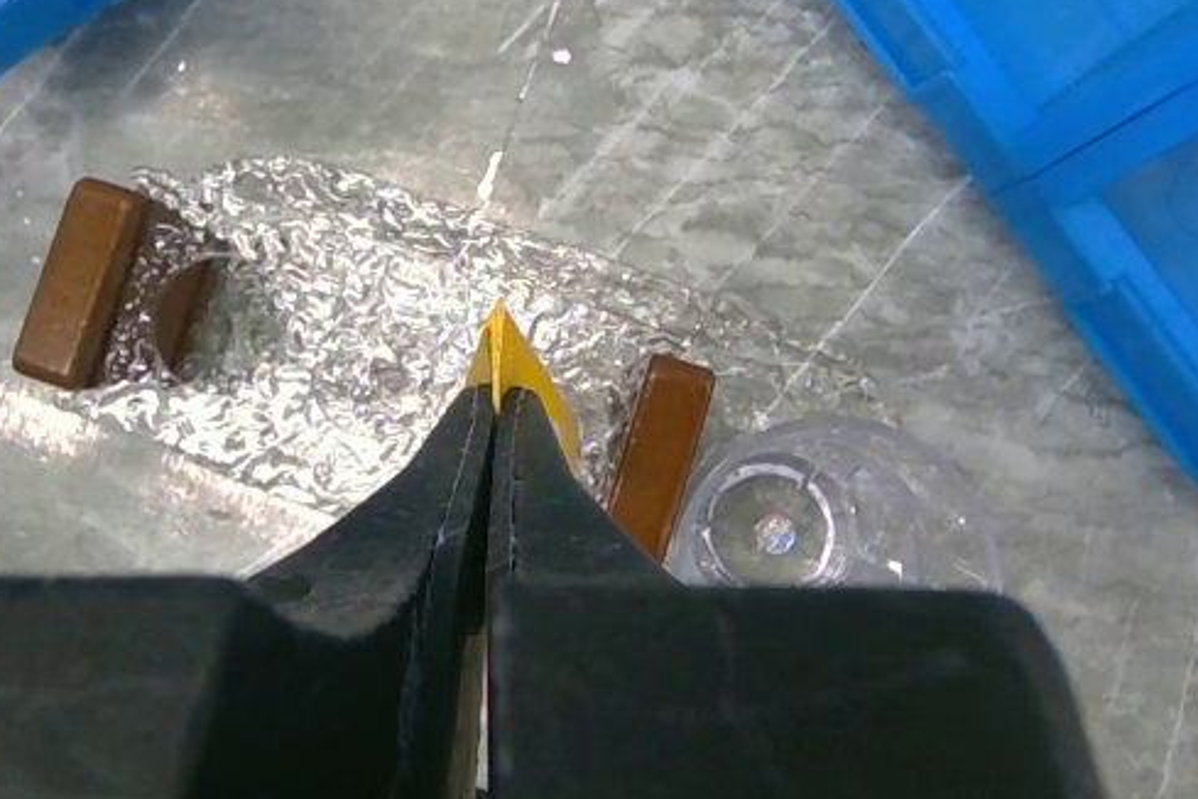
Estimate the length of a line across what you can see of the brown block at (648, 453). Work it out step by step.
Actual span ≈ 1.8 cm
Edge pixels: (625, 446), (690, 466)
Span in pixels = √((690 − 625)² + (466 − 446)²) = 68 px
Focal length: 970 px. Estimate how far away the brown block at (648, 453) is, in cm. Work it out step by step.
Depth = focal length × actual span / span in pixels = 970 × 1.8 / 68 = 25.7 cm
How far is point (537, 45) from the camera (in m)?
0.36
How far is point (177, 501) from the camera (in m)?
0.35
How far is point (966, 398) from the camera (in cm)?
33.9
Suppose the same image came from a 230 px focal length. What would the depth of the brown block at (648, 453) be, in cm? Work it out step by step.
Depth = focal length × actual span / span in pixels = 230 × 1.8 / 68 = 6.1 cm
